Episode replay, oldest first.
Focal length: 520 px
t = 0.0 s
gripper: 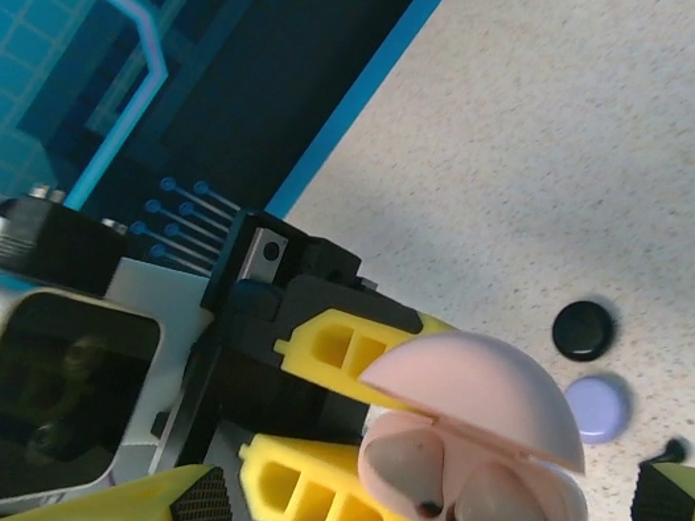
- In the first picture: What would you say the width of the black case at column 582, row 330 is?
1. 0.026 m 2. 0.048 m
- 2.
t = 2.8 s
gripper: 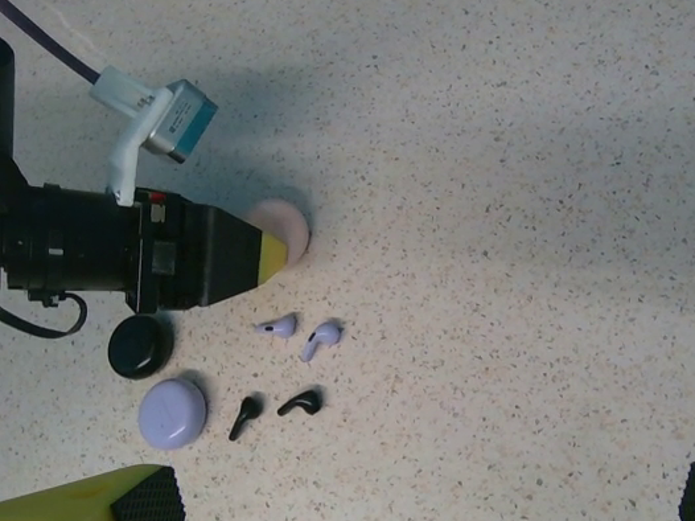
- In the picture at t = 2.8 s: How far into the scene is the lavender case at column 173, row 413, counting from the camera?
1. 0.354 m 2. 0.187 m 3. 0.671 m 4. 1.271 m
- 1.
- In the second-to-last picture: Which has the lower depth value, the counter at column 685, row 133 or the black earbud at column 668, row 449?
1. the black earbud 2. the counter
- 1.
